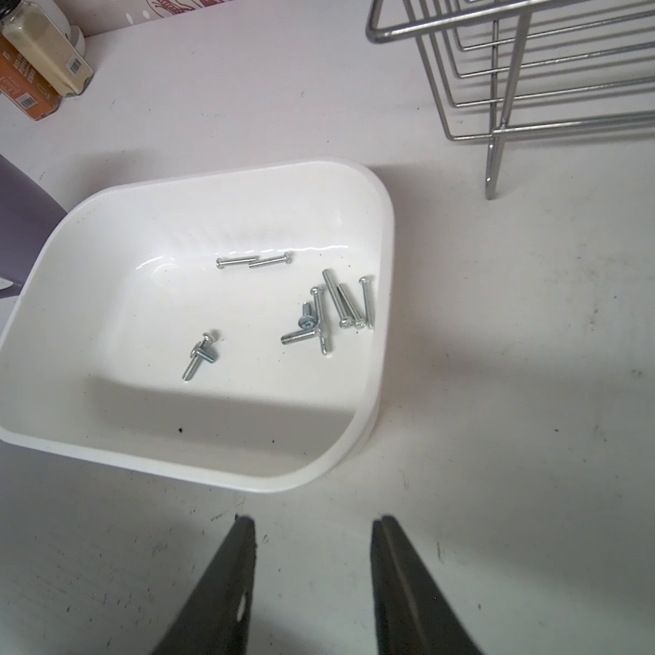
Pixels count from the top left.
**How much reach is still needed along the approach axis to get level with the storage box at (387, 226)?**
Approximately 111 mm.

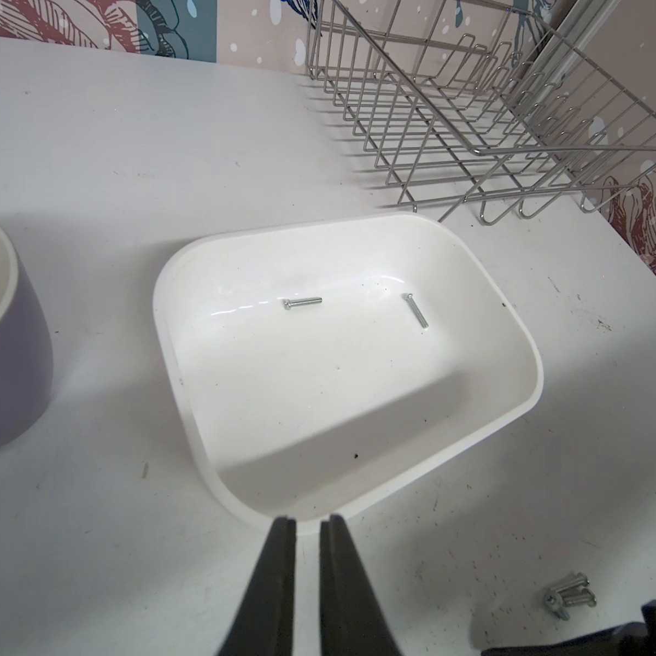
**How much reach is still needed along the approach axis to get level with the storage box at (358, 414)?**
Approximately 147 mm.

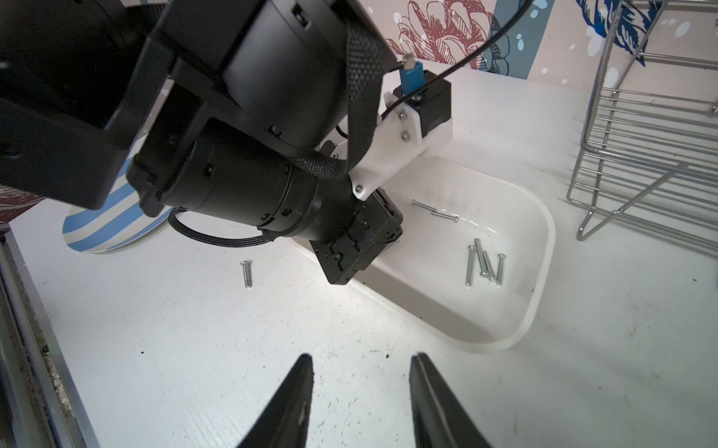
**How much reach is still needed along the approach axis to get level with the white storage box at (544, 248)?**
Approximately 116 mm.

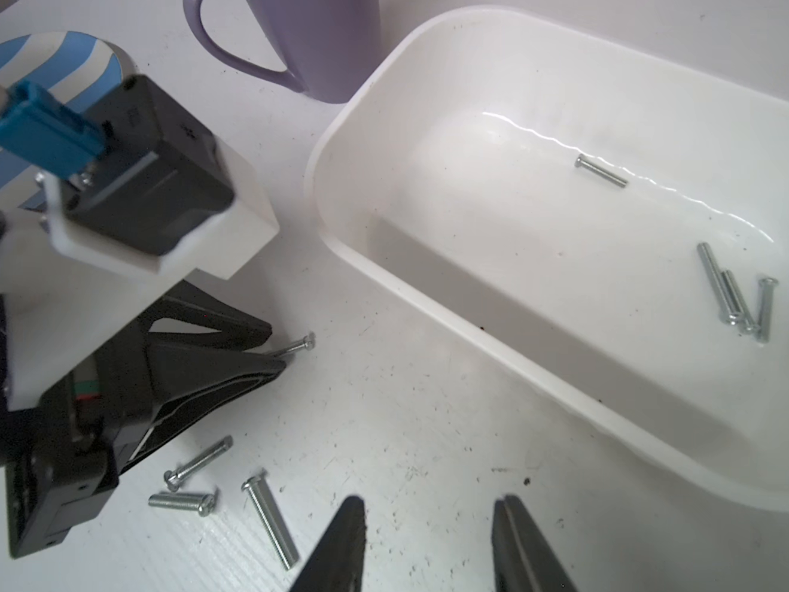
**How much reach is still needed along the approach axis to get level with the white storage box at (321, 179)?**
Approximately 137 mm.

